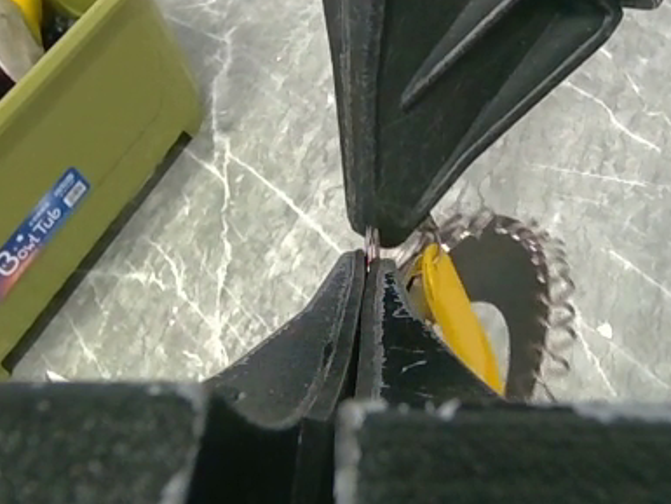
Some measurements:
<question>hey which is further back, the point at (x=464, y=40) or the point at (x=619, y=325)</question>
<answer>The point at (x=619, y=325).</answer>
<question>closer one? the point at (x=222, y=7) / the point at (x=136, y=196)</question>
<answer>The point at (x=136, y=196).</answer>
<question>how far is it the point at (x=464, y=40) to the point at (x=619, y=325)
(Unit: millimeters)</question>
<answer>324mm.</answer>
